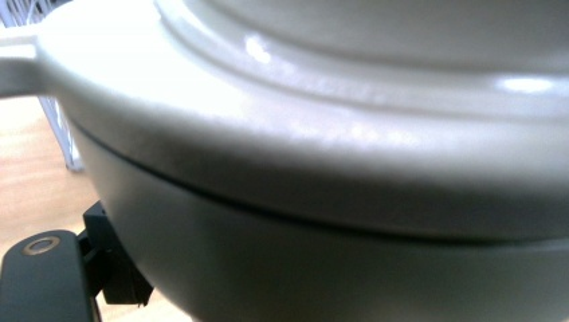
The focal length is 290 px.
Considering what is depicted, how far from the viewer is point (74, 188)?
20.7 centimetres

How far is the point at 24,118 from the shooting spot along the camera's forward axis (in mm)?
261

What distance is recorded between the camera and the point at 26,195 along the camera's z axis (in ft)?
0.649

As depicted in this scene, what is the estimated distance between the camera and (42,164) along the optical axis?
22.1 centimetres

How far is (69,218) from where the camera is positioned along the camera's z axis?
18.8cm

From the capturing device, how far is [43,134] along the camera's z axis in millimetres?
247

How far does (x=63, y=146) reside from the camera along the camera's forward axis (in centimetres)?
20.9

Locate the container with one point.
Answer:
[322, 167]
